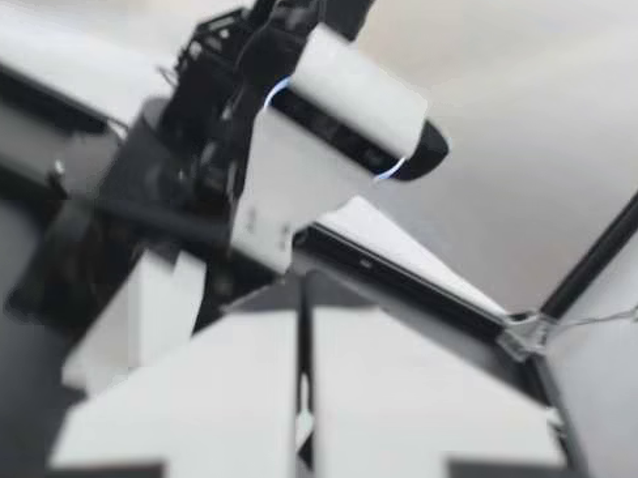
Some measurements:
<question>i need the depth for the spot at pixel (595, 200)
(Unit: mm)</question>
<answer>about 779 mm</answer>
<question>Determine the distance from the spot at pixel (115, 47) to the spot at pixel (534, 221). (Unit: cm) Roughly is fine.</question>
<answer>about 42 cm</answer>
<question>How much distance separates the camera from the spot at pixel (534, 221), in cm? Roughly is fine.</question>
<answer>about 80 cm</answer>
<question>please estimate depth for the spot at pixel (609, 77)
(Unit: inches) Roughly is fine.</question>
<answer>about 29 in</answer>
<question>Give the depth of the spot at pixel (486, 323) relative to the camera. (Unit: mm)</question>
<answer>about 771 mm</answer>
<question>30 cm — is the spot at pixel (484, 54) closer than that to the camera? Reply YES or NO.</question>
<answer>NO</answer>
